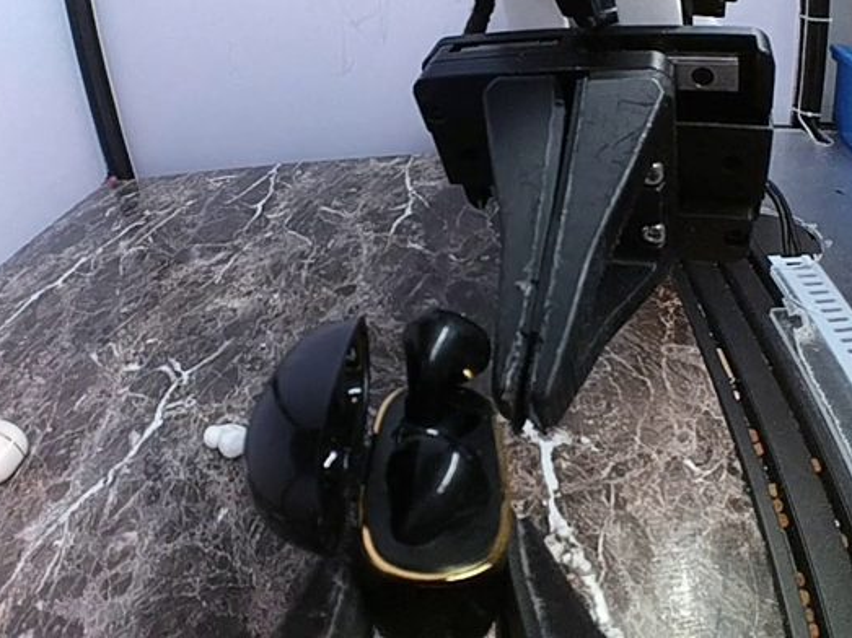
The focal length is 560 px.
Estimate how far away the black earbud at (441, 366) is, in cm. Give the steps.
Real span ≈ 1.6 cm
Opposite edges: (405, 368), (487, 364)
Span in the image = √((487 - 405)² + (368 - 364)²) = 82 px
Depth = focal length · real span / span in the image = 560 · 1.6 / 82 = 10.9 cm
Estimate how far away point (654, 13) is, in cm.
13.5
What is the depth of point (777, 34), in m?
0.586
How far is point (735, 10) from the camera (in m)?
0.585
